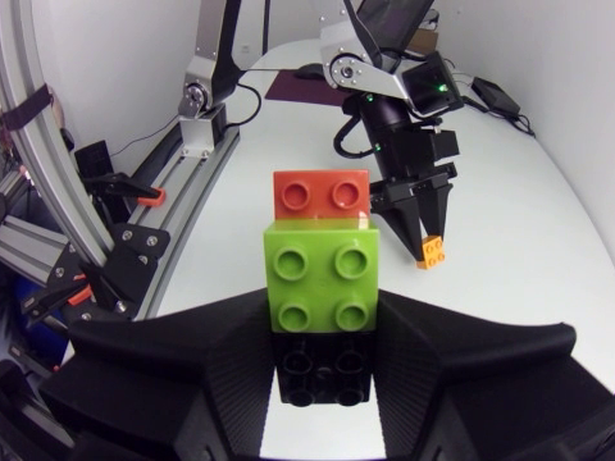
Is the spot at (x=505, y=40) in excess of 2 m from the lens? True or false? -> False.
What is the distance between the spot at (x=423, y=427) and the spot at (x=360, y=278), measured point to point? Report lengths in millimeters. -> 47
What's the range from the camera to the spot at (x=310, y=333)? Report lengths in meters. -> 0.089
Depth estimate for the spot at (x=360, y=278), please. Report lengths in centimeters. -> 8.3
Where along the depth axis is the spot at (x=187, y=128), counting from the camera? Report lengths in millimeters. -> 418
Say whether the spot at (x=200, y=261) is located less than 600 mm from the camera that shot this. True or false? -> True.
